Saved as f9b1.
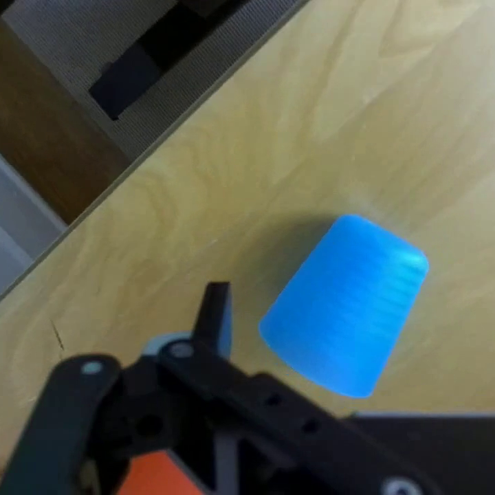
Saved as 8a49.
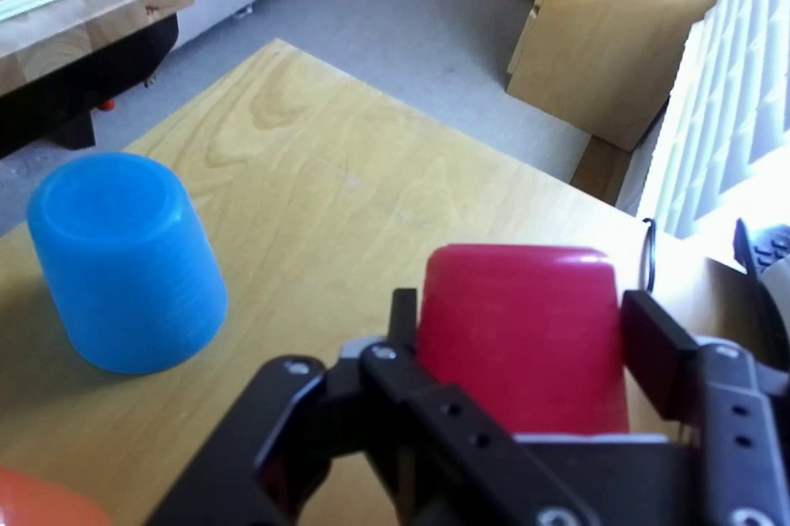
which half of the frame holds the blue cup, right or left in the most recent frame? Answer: Left
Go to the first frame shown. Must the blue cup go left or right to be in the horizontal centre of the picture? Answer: Left
